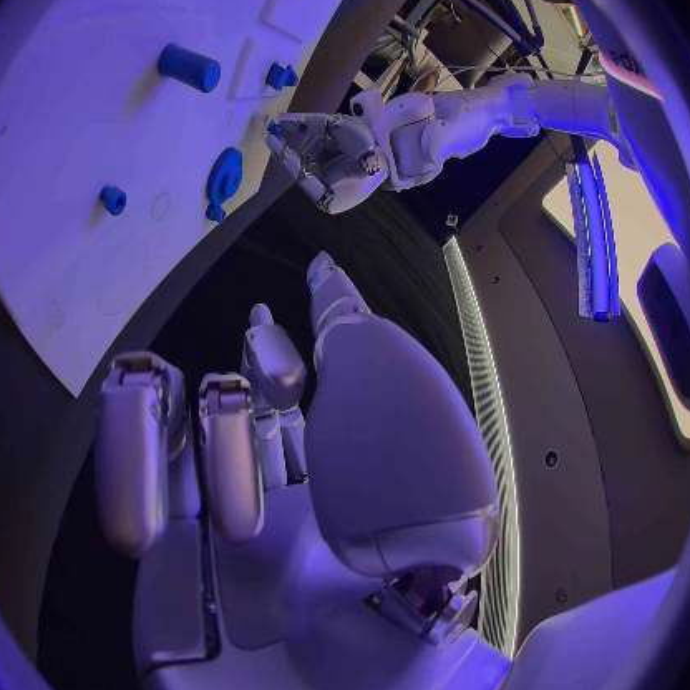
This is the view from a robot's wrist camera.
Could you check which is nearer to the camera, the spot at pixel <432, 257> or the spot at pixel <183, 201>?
spot at pixel <183, 201>
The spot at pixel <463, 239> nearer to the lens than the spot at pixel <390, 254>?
Nope.
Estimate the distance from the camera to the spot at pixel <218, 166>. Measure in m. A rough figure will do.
0.2
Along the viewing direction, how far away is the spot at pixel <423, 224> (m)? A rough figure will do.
2.9
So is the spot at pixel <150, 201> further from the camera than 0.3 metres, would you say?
Nope.
